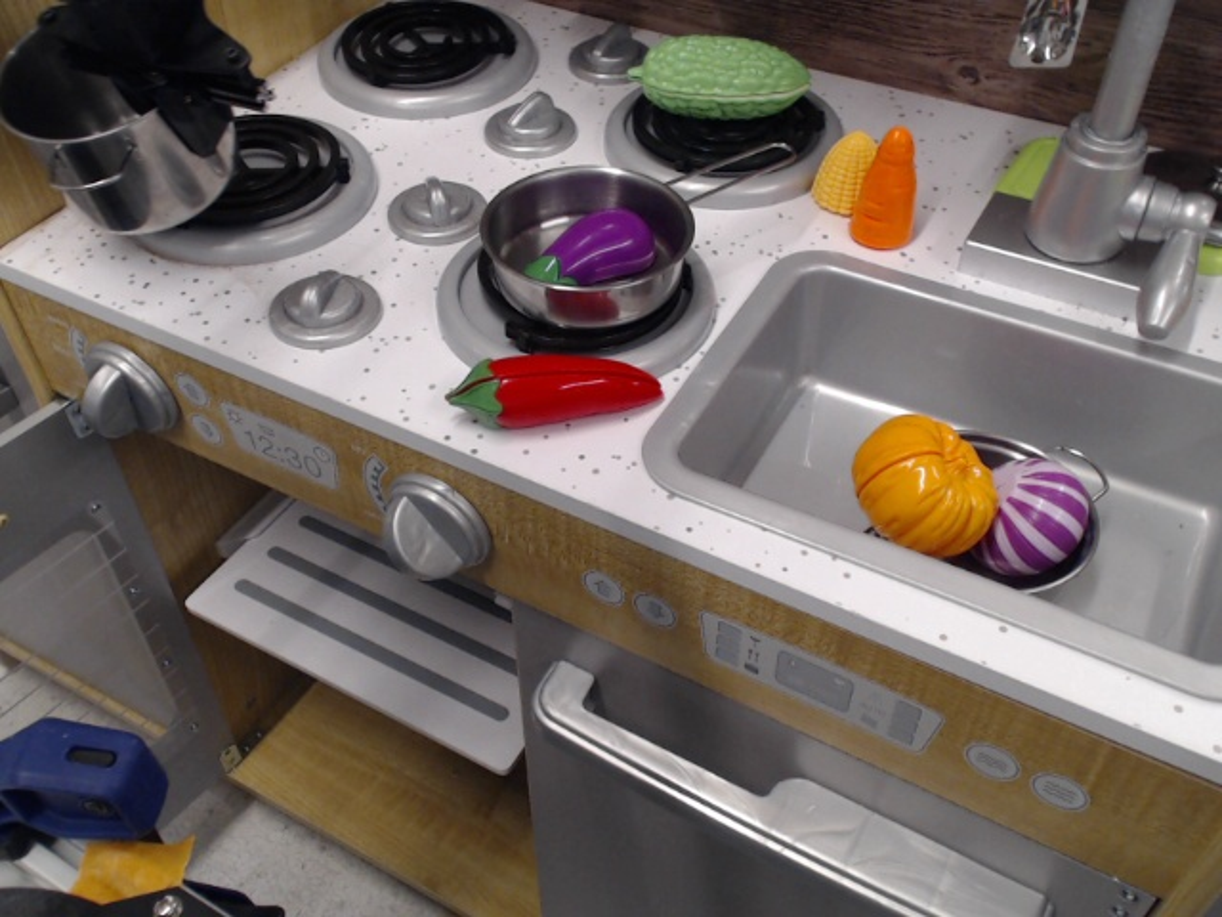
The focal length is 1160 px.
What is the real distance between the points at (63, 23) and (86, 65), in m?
0.024
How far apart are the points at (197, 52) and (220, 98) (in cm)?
2.4
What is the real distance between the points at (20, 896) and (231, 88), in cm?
34.6
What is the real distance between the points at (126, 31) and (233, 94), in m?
0.047
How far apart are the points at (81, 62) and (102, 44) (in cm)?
4.2
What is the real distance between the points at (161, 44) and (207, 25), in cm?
2.0
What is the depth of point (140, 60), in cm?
48.1
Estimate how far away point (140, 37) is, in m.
0.467
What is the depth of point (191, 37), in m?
0.483
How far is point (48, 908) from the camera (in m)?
0.261
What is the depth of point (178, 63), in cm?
47.8
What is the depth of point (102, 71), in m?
0.516
